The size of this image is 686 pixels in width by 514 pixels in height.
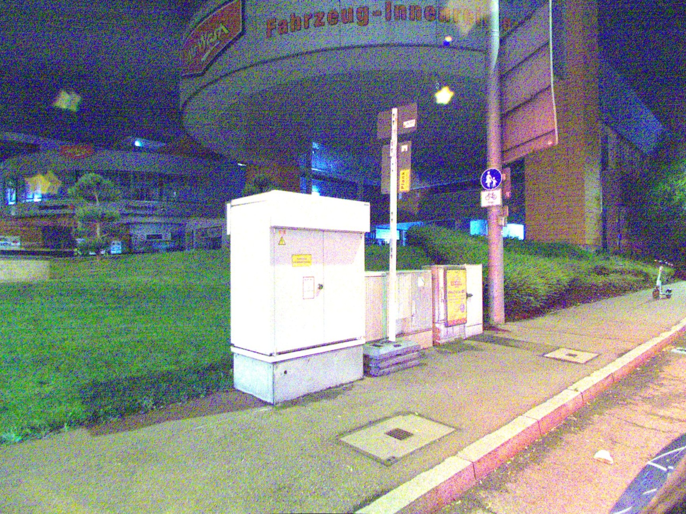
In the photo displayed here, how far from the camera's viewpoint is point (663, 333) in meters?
7.77

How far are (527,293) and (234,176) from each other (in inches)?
1939

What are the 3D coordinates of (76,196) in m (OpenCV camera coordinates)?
(-7.55, -1.64, 11.64)

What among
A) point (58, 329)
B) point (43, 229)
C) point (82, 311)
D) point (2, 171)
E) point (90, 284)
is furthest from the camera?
point (43, 229)

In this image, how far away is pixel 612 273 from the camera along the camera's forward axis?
64.7ft

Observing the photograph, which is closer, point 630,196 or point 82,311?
point 82,311

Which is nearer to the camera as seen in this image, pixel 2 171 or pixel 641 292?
pixel 641 292

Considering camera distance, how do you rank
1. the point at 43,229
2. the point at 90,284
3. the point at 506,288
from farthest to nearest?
the point at 43,229, the point at 506,288, the point at 90,284

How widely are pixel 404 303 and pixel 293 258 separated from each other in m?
2.38

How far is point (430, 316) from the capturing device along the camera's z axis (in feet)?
21.0

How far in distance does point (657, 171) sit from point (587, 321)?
27.7m

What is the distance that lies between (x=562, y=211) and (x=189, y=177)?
48.6 meters

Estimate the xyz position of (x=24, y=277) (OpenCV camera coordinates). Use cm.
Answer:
(-533, 34, 684)

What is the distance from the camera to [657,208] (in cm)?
3025

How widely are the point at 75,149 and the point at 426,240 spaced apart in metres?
45.6

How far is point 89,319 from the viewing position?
5355mm

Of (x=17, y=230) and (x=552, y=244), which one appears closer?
(x=552, y=244)

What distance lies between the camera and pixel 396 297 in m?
5.41

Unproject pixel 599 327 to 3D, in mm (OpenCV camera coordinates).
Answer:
(4749, 1252, 8198)

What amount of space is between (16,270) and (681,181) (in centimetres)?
3681

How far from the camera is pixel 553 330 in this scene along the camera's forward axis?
7.80 meters

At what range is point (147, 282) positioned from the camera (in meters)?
7.91

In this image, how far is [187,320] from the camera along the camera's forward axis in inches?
239
